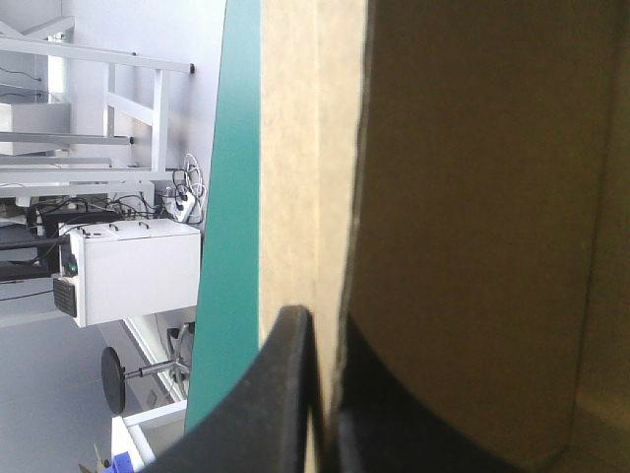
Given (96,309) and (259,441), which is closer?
(259,441)

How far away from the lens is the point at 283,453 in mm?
62

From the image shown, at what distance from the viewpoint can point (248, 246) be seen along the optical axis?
20.63 inches

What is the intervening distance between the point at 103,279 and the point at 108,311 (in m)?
0.236

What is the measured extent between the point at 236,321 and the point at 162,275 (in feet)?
10.143

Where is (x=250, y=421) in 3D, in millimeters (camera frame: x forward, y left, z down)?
(71, 9, 30)

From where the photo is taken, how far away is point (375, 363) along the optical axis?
3.47 inches

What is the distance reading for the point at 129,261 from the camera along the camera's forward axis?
334.3 centimetres

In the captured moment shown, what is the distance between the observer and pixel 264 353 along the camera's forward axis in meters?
0.092

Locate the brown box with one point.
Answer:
[473,196]

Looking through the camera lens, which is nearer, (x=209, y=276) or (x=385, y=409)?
(x=385, y=409)

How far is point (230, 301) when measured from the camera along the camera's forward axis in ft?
1.848

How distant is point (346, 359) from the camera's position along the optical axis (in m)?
0.089

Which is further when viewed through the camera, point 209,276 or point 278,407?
point 209,276

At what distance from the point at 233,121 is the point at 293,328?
46.6 cm

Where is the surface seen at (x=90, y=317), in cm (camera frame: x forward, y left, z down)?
(329.0, 148.3, 70.8)

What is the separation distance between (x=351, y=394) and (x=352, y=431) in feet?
0.034

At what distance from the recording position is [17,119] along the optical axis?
4.630 metres
